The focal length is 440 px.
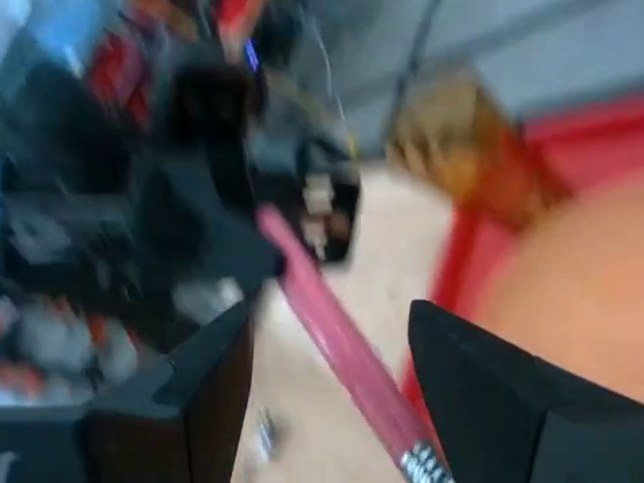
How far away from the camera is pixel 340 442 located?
1.588 ft

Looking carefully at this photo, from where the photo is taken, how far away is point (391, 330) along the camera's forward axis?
494mm

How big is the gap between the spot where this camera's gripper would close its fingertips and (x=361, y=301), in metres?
0.450

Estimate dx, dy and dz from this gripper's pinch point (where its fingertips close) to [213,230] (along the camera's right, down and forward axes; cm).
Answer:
(-5.1, -2.4, 8.4)

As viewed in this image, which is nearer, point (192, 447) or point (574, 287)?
point (192, 447)

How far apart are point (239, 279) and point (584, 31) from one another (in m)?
1.800

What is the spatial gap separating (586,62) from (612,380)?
1507mm

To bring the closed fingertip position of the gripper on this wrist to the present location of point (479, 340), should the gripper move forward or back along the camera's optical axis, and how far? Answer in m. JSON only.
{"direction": "back", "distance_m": 0.027}

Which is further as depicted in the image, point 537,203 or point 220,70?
point 537,203

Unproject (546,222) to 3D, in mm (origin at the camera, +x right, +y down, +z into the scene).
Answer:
(190, -17, 382)

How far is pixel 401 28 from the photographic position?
261.1cm

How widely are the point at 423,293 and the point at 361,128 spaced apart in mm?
2160

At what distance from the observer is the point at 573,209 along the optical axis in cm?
36.8

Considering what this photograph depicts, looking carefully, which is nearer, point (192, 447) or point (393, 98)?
point (192, 447)

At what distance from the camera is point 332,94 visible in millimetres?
3028

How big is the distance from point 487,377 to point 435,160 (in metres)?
0.299

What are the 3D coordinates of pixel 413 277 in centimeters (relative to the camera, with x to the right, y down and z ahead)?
(10.3, 4.0, 50.1)

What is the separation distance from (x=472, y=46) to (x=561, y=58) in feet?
1.701

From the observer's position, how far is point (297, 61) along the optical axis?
3933 mm

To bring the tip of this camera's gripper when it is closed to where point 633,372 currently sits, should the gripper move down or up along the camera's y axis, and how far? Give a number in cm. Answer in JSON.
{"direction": "down", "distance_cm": 7.1}

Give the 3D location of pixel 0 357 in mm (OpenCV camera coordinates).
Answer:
(-1689, 610, 2110)

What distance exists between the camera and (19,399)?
7.216 ft

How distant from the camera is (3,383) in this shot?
84.11 inches

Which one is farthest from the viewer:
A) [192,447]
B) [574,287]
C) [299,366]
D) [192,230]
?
[299,366]

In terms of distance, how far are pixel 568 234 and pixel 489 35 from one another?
1.881 m

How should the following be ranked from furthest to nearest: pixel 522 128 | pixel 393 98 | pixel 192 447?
pixel 393 98, pixel 522 128, pixel 192 447

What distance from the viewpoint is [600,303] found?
0.346 m
